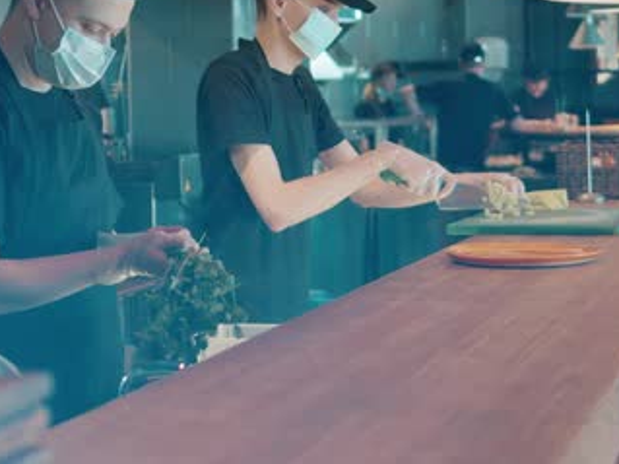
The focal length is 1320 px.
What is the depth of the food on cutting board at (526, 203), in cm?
381.6
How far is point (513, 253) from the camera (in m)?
3.141
